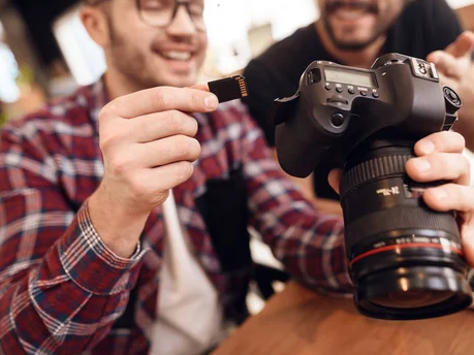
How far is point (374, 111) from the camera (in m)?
0.323
